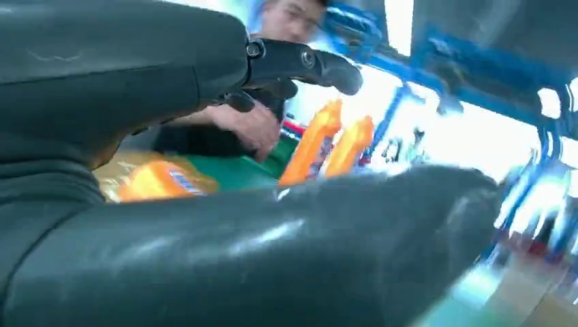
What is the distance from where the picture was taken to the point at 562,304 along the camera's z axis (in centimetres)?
57.2

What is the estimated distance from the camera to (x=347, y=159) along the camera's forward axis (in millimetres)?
617

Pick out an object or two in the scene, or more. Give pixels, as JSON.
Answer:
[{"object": "upright bottles", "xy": [327, 143]}]

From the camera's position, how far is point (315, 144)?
629mm
